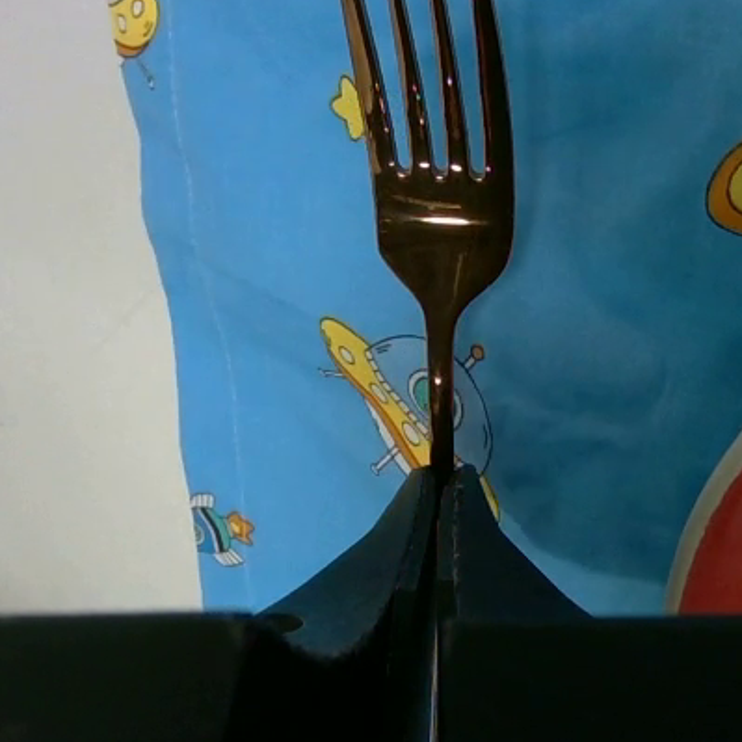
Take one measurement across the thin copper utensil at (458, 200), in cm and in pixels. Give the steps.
Real size ≈ 2.3 cm
Endpoints: (375, 213), (511, 192)
Size in the image = √((511 - 375)² + (213 - 192)²) = 138 px
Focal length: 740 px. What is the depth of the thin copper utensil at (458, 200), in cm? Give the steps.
Distance from the camera = focal length · real size / size in the image = 740 · 2.3 / 138 = 12.3 cm
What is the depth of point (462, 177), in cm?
12.0
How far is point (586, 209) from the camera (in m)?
0.124
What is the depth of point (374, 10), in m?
0.126
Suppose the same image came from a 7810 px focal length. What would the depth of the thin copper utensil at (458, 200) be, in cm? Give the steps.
Distance from the camera = focal length · real size / size in the image = 7810 · 2.3 / 138 = 130.2 cm
